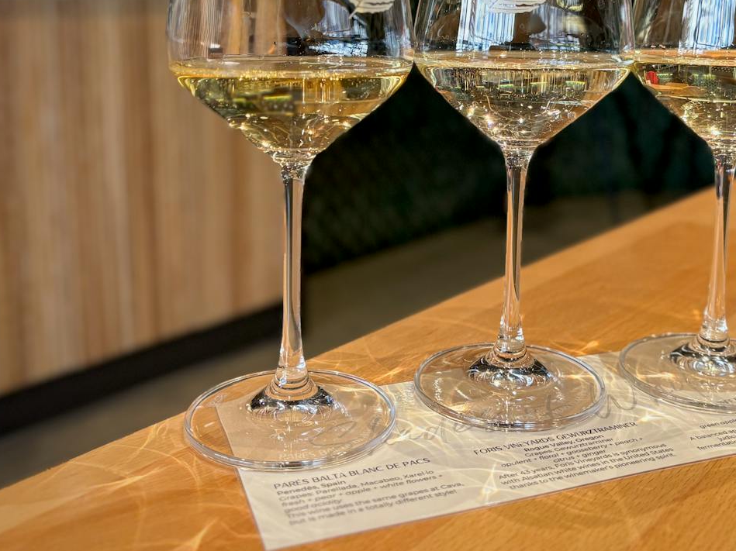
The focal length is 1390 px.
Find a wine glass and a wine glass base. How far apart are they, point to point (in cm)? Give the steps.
Wine glass: at (290, 63), depth ≈ 49.2 cm
Wine glass base: at (290, 425), depth ≈ 49.2 cm
Offset in the image plane ≈ 12.9 cm
Depth offset = 49.2 - 49.2 = 0.0 cm
Total distance = sqrt(offset in the image plane^2 + depth offset^2) = sqrt(12.9^2 + 0.0^2) = 12.9 cm
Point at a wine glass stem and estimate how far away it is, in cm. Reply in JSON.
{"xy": [292, 291], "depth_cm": 49.8}
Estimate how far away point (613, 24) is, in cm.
52.5
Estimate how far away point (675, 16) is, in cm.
55.2
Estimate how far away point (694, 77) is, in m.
0.551
